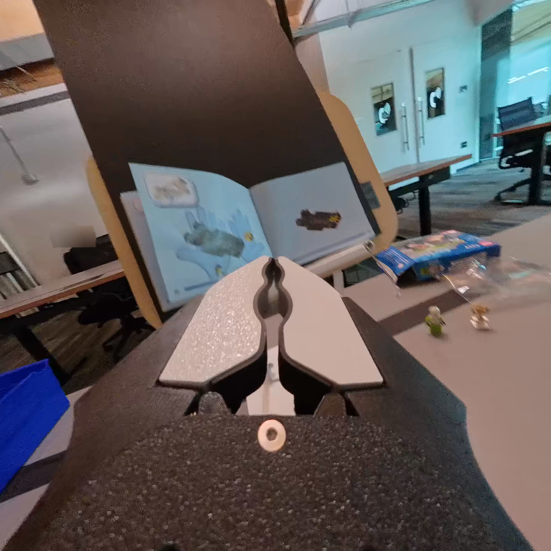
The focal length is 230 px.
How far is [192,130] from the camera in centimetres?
27.2

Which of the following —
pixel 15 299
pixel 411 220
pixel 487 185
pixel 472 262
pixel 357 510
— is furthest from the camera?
pixel 487 185

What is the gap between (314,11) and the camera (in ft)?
11.96

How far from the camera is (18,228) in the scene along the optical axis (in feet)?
12.03

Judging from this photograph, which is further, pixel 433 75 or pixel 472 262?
pixel 433 75

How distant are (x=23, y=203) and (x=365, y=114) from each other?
19.431ft

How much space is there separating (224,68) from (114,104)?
0.458 ft

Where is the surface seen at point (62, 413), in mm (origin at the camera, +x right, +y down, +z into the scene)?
(-394, 256, 431)

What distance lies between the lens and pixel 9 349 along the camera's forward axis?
10.072ft

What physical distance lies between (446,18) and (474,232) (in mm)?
4593

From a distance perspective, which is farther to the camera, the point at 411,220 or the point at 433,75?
the point at 433,75

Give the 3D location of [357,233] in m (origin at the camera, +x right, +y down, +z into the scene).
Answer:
(0.105, -0.053, 0.295)

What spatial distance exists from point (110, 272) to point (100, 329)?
5.549 ft

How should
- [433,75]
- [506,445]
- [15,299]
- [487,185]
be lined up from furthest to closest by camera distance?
[433,75]
[487,185]
[15,299]
[506,445]

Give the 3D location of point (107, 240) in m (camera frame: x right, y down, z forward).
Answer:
(-1.615, -0.341, 2.238)

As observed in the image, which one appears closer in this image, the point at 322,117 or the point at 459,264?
the point at 322,117

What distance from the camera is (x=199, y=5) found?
30.6 cm

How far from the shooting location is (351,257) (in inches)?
10.79

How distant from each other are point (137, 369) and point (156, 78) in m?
0.35

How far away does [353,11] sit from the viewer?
137.88 inches

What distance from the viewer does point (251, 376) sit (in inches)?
2.76

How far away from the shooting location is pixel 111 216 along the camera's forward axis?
0.25m

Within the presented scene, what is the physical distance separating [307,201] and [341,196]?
48 mm
